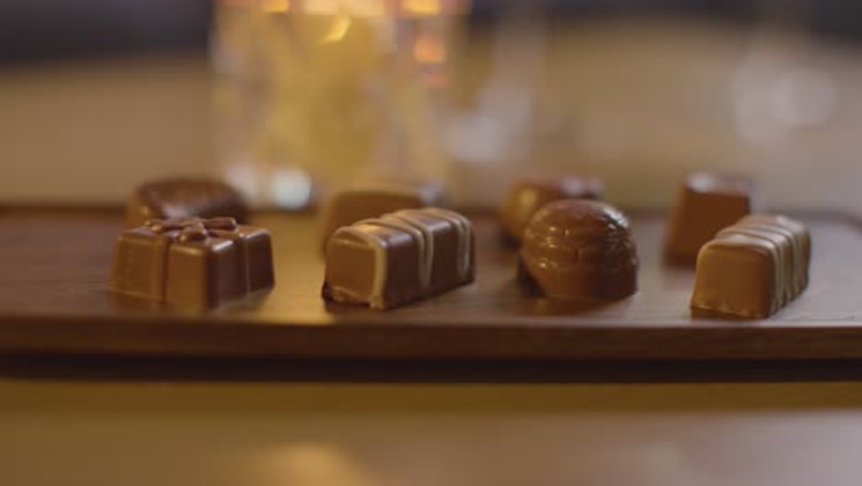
> 1 cm wide hole, the domed round chocolate seen at x=581, y=251 pass or not
Reply YES or NO.
NO.
> 3 cm wide hole, the light colored chocolate bar seen at x=398, y=258 pass or not
Reply YES or NO.
YES.
> Measure longest side of the square chocolate with bow seen at x=192, y=262. Give it in centimeters. A rough figure will do. Number only.
3
> How far do you reckon the domed round chocolate seen at x=581, y=251 is from the chocolate ridged top seen at x=185, y=201 (centimeters)? A rough figure will do. Number only.
9
